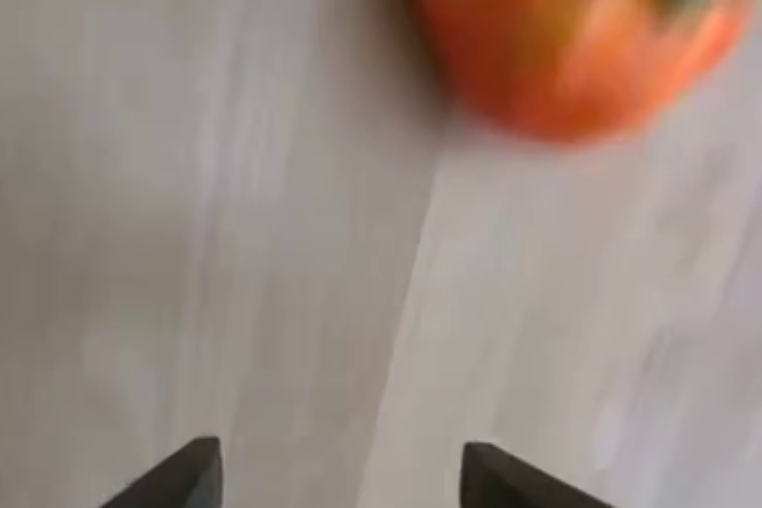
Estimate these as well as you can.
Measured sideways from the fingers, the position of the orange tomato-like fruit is 5.1 cm right.
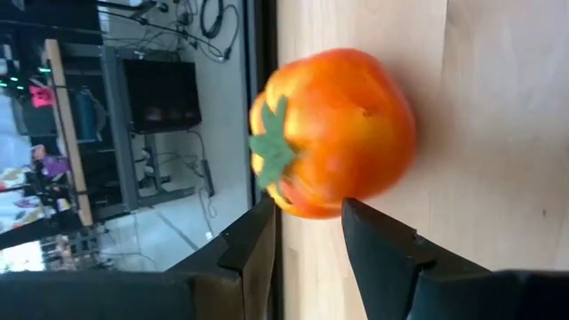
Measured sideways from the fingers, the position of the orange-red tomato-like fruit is 1.3 cm right.
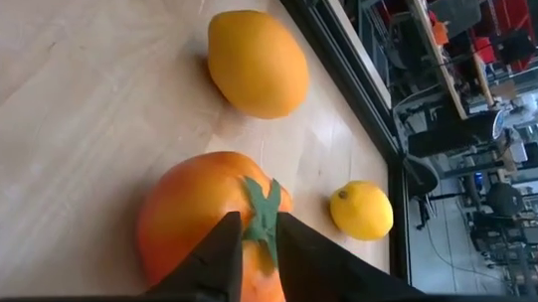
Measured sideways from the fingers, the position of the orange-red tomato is 2.1 cm left.
